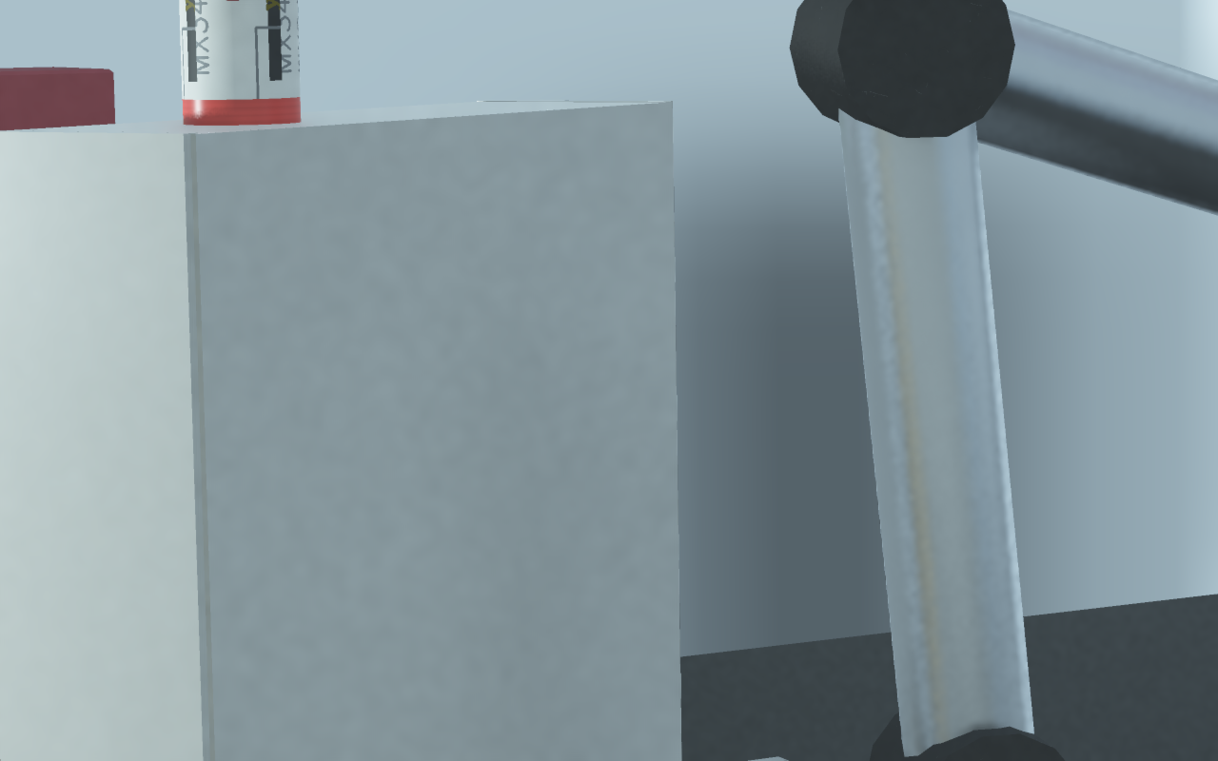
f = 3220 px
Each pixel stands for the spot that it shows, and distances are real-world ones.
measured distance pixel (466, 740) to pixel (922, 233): 0.47 metres
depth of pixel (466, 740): 2.00 metres
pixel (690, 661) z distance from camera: 7.25 metres
